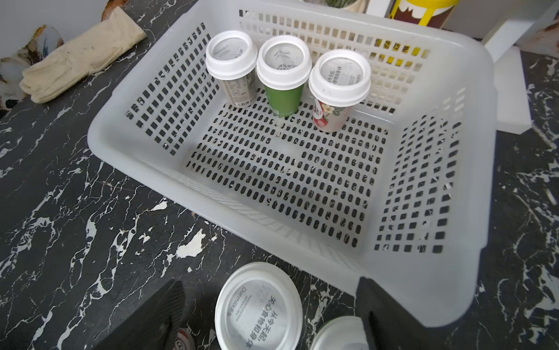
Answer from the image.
on the wrist cam picture how far up or down is the yogurt cup at column 340, row 74 from where the fingers aim
[inches] Round it. up 3
By how much should the gripper move forward to bring its tips level with the yogurt cup at column 340, row 74, in inches? Round it. Number only. 8
distance left right from fingers to the basket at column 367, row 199, in inches? Round it. right 5
In the approach direction, what's the distance between the fingertips and the basket, in inches? Round it. Number only. 6
